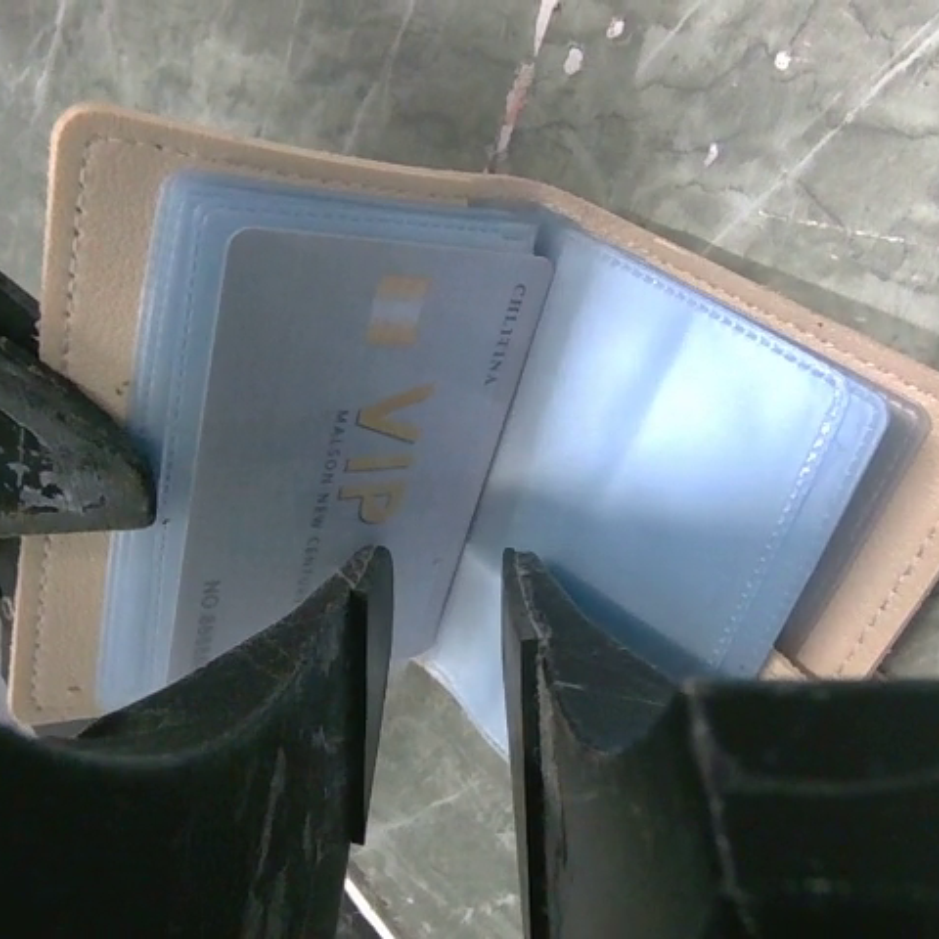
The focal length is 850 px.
Query: does the whitish credit card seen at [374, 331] fall within 100 mm of gripper tips
Write 1 for yes and 0 for no.
Result: 1
